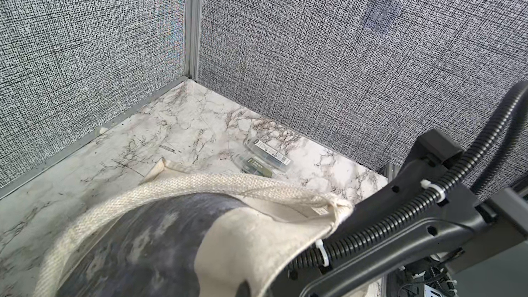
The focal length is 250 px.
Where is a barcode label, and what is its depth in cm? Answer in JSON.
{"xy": [260, 144], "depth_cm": 67.8}
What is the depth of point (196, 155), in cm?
60.6
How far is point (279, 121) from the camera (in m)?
0.81
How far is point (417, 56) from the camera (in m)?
0.56
